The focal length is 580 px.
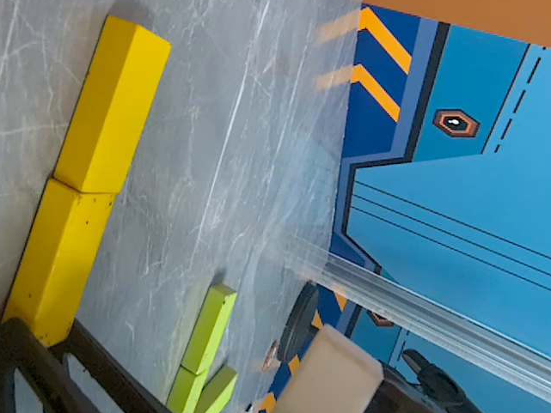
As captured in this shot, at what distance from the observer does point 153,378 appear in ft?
1.325

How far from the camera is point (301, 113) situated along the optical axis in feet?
1.709

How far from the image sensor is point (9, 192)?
180 mm

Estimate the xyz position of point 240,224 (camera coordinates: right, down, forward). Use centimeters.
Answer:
(-3.1, 1.2, 46.6)

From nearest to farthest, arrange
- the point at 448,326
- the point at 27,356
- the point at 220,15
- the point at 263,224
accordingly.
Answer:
the point at 27,356
the point at 220,15
the point at 263,224
the point at 448,326

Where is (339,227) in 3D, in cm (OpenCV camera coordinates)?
(8.9, 2.6, 99.7)

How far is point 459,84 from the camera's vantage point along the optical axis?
651 mm

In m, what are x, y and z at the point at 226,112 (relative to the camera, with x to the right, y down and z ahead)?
(-0.030, -0.053, 0.345)

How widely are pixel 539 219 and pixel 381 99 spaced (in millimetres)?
222

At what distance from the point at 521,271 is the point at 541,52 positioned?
36.6cm

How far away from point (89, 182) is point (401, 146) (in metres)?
0.605

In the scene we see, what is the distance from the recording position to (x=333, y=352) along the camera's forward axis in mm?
197

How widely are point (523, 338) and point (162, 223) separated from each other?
0.827 meters

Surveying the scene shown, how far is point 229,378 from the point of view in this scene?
58.9 centimetres

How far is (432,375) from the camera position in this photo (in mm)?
914

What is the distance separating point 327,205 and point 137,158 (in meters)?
0.605

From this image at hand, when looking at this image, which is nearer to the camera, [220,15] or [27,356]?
[27,356]

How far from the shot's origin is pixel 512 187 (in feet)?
2.465

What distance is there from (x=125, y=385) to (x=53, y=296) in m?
0.044

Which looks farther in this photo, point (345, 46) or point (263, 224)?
point (345, 46)

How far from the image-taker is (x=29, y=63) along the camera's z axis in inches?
6.47

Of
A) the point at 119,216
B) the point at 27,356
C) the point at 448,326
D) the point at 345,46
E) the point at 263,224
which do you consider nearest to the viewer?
the point at 27,356
